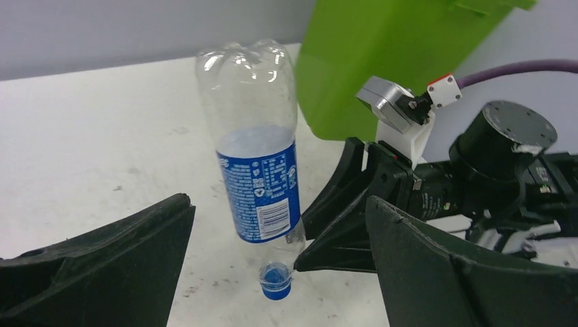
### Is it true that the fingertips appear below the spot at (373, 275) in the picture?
No

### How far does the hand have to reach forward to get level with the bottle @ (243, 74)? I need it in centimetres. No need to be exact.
Approx. 8 centimetres

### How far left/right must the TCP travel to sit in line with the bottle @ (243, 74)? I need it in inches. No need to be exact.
1 inch to the left

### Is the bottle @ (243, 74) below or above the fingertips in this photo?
Above

